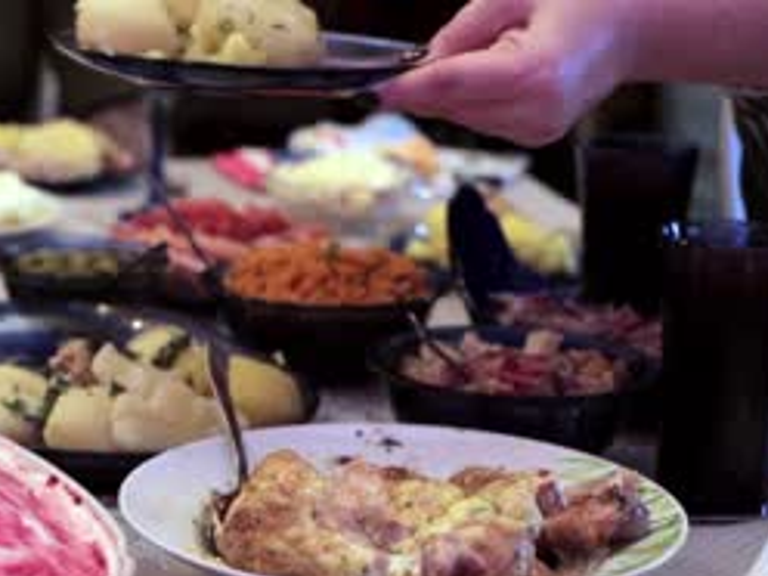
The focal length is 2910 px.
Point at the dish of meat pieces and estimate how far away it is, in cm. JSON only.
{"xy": [422, 528], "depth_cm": 125.7}
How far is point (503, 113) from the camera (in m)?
1.451
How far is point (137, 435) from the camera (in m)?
1.448
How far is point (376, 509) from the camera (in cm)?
126.3
